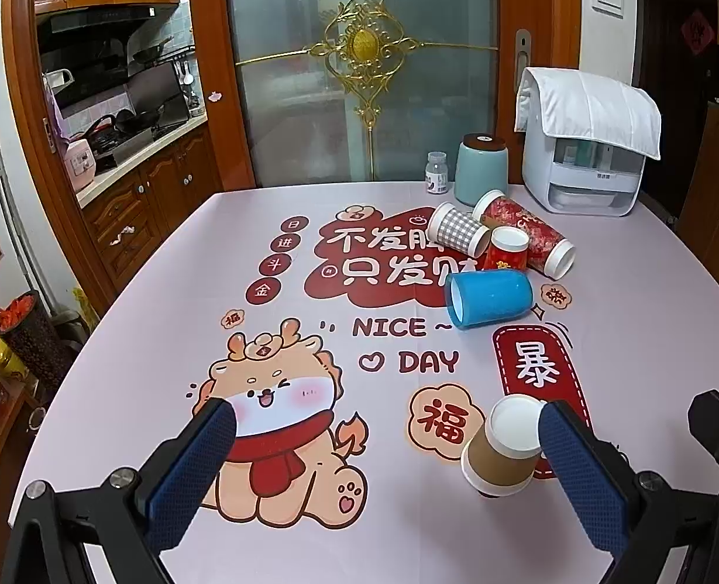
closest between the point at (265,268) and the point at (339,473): The point at (339,473)
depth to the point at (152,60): 174.7 cm
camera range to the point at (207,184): 212.2 cm
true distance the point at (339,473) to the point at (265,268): 37.6 cm
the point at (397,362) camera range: 41.9 cm
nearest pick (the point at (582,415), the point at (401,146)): The point at (582,415)
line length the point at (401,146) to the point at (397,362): 60.9 cm
